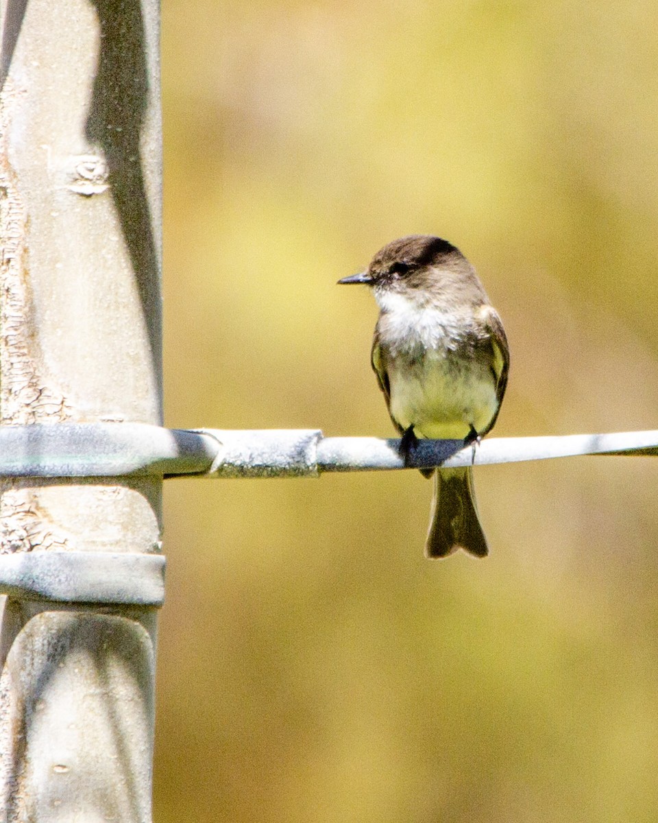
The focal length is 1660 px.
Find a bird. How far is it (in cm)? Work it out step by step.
Pixel: (436, 367)
Edge pixels: (417, 234), (466, 551)
Size in pixels = √((466 - 417)² + (551 - 234)²) = 321 px
Actual size ≈ 14.0 cm
Distance = focal length × actual size / size in pixels = 1660 × 14.0 / 321 = 72.4 cm
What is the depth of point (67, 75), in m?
0.452
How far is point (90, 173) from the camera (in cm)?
45.4
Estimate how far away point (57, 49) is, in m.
0.451
